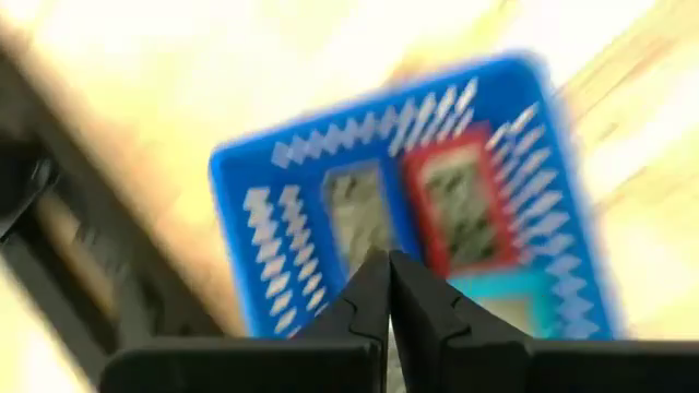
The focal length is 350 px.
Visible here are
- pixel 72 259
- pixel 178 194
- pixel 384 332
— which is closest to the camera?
pixel 384 332

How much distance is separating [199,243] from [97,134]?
0.099 meters

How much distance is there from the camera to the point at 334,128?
0.131m

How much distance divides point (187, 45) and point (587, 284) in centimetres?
22.3

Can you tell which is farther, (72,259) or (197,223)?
(72,259)

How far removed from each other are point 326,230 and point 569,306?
10.9 centimetres

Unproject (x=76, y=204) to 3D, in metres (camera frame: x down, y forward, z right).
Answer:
(0.002, 0.206, -0.162)

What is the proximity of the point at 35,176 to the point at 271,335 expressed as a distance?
0.149m

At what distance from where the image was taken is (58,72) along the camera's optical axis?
0.744 ft

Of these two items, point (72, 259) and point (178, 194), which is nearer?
point (178, 194)

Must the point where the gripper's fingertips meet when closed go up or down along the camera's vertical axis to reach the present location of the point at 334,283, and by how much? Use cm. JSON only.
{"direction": "down", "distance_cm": 2.3}

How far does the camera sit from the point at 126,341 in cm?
19.8

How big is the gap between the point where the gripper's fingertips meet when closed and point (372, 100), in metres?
0.053

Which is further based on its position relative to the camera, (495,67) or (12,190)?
(12,190)

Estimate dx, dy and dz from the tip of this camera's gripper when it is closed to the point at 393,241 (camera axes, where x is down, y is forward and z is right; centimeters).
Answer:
(0.1, 6.0, 1.0)

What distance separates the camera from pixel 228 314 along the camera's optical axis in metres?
0.198

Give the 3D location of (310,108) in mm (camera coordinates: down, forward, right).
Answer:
(-47, 180, -21)

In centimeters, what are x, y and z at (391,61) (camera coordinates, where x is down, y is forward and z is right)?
(-6.6, 16.8, 1.9)

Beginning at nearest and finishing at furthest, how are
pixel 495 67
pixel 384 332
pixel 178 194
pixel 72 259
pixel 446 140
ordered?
pixel 384 332 < pixel 495 67 < pixel 446 140 < pixel 178 194 < pixel 72 259

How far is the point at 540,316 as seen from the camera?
14.7 centimetres

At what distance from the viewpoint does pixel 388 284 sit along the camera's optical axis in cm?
8.1

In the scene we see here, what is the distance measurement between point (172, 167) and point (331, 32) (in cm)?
11.8

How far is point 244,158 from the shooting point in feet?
0.444

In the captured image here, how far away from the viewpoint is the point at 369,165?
0.171 m

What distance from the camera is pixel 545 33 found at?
150 mm

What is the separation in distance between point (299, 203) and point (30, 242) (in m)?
0.185

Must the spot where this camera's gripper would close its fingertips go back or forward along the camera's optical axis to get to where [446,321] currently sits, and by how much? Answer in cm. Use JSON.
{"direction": "back", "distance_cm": 4.6}
